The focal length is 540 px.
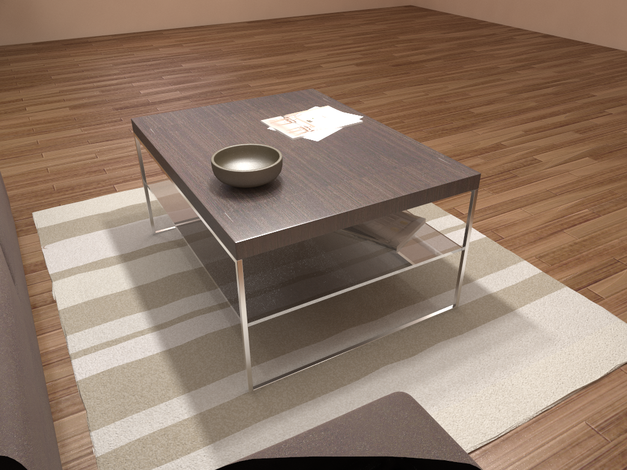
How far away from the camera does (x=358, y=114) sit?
2.25 metres

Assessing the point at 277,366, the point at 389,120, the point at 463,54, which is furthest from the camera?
the point at 463,54

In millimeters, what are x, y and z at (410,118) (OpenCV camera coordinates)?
(695, -836, 3890)

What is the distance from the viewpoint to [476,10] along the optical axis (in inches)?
286

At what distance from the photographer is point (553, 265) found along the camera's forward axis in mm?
2295

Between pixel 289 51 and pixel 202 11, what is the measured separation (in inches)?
74.2

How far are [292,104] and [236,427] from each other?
1390 mm

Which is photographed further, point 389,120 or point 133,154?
point 389,120

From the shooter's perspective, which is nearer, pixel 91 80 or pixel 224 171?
pixel 224 171

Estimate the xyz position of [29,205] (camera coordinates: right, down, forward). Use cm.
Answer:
(-145, -15, 277)

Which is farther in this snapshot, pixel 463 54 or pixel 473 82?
pixel 463 54

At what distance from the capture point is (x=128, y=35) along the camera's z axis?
6.41m

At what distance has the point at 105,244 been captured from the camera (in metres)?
2.44

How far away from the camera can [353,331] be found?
192 cm

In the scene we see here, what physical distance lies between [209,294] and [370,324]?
0.64 meters

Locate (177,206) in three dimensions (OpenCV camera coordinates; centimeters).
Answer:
(-55, -11, 218)

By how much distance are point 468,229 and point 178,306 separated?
110 cm

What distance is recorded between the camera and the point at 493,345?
1865 millimetres

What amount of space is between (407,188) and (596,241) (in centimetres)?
128

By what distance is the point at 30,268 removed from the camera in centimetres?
228

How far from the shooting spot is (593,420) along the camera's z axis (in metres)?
1.60

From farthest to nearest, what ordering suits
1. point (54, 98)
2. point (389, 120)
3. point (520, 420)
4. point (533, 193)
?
point (54, 98), point (389, 120), point (533, 193), point (520, 420)

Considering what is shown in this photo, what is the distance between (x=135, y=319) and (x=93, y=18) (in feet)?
18.0
